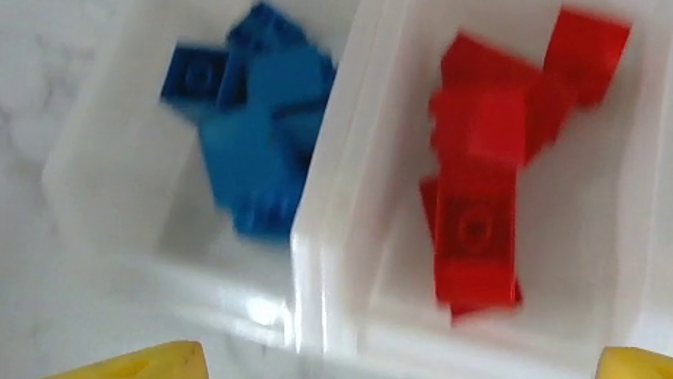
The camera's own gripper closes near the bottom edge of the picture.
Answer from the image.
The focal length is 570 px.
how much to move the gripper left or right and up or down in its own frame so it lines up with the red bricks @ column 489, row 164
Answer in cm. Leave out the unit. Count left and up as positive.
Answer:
(-3.5, -3.1)
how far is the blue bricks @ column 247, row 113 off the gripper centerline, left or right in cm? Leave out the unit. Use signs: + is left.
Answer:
6.6
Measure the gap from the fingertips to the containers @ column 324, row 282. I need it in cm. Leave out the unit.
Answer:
12.4
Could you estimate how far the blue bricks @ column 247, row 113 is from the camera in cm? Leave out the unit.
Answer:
24.1
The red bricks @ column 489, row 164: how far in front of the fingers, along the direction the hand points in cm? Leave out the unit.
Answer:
14.4
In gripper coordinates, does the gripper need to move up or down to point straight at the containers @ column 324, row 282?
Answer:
down
